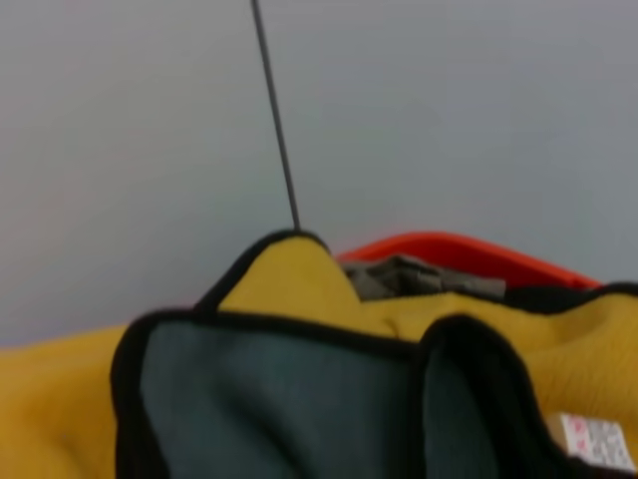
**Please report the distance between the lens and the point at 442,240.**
approximately 45.7 centimeters

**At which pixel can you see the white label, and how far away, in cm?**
597,439, 23.4 centimeters

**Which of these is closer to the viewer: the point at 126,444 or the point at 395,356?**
the point at 126,444

